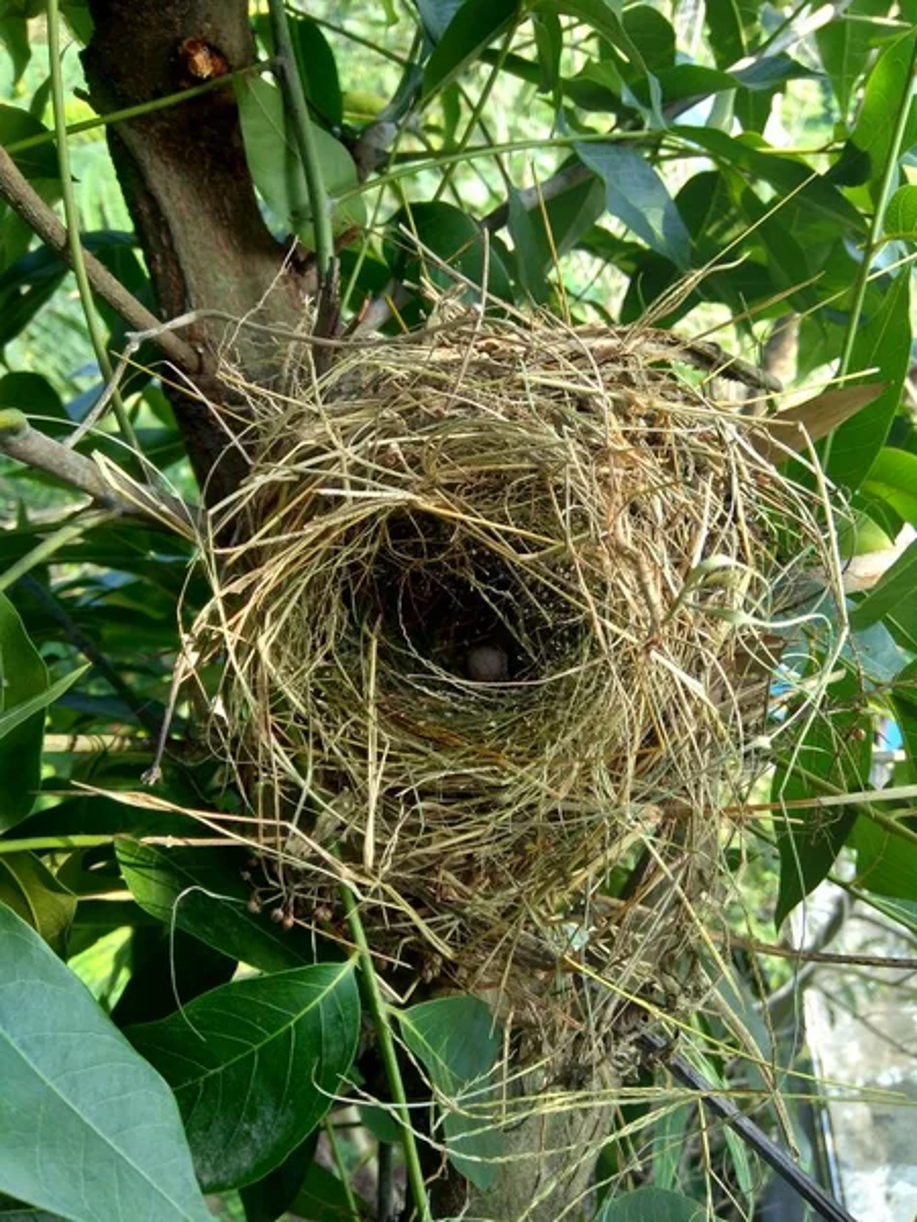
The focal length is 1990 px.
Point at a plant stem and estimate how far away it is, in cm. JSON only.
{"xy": [386, 1051], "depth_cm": 41.8}
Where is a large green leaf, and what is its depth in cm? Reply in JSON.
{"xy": [810, 781], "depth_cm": 46.7}
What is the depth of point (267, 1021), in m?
0.409
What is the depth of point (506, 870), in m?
0.449
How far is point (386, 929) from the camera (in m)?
0.453
